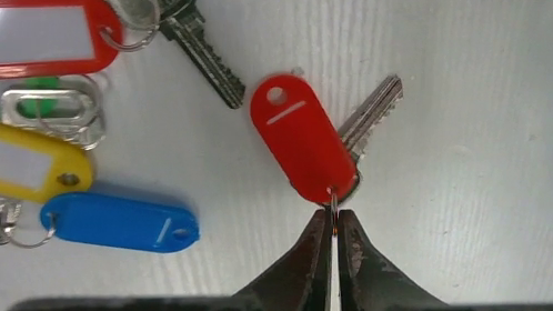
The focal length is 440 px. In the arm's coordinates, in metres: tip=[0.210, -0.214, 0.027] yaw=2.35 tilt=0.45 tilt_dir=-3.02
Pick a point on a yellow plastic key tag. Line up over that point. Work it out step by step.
Yellow plastic key tag: at (23, 164)
Where the gripper would land: (326, 202)
Gap right in the image ≈ -0.087 m
Gap up in the image ≈ 0.030 m
Image right, in the arm's axes = (cos(yaw), sin(yaw)) = (cos(2.35), sin(2.35)) = (-0.703, 0.711)
Image up, in the arm's axes = (-sin(yaw), cos(yaw)) = (-0.711, -0.703)
Move = gap right · image right + gap up · image up = -0.087 · (-0.703, 0.711) + 0.030 · (-0.711, -0.703) = (0.040, -0.083) m
New position = tip + move = (0.210, -0.214) + (0.040, -0.083) = (0.250, -0.297) m
Distance to move = √(0.040² + (-0.083)²) = 0.092 m
Lined up before the move (within 0.02 m)? 0.092 ≥ 0.02, so no
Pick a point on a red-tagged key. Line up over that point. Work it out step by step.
Red-tagged key: at (290, 118)
Where the gripper would land: (326, 202)
Gap right in the image ≈ -0.011 m
Gap up in the image ≈ 0.033 m
Image right, in the arm's axes = (cos(yaw), sin(yaw)) = (cos(2.35), sin(2.35)) = (-0.703, 0.711)
Image up, in the arm's axes = (-sin(yaw), cos(yaw)) = (-0.711, -0.703)
Move = gap right · image right + gap up · image up = -0.011 · (-0.703, 0.711) + 0.033 · (-0.711, -0.703) = (-0.016, -0.031) m
New position = tip + move = (0.210, -0.214) + (-0.016, -0.031) = (0.194, -0.245) m
Distance to move = √((-0.016)² + (-0.031)²) = 0.035 m
Lined up before the move (within 0.02 m)? 0.035 ≥ 0.02, so no
